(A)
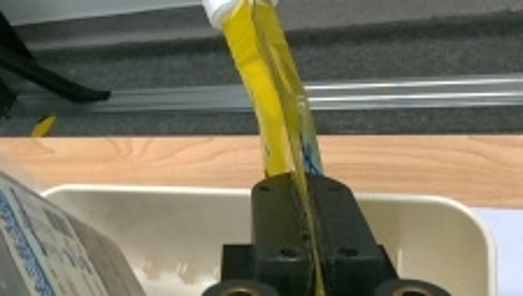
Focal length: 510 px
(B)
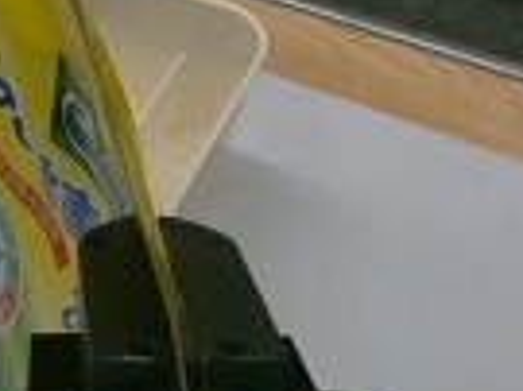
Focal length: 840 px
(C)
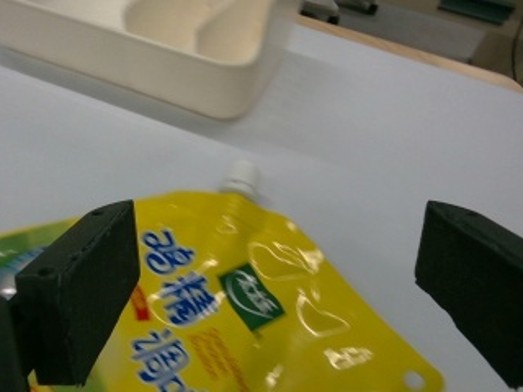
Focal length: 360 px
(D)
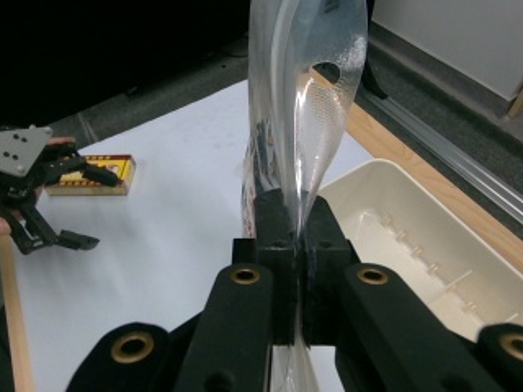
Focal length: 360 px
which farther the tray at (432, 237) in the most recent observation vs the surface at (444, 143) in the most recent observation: the surface at (444, 143) in the most recent observation
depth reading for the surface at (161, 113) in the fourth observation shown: 1.57 m
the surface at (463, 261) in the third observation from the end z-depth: 0.43 m
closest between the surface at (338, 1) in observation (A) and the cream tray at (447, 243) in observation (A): the cream tray at (447, 243) in observation (A)
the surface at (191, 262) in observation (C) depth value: 0.17 m
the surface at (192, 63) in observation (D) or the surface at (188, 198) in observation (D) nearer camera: the surface at (188, 198) in observation (D)
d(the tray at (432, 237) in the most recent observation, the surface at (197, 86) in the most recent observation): 1.49 m
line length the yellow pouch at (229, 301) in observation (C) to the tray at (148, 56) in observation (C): 0.15 m
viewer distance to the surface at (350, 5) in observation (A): 1.41 m
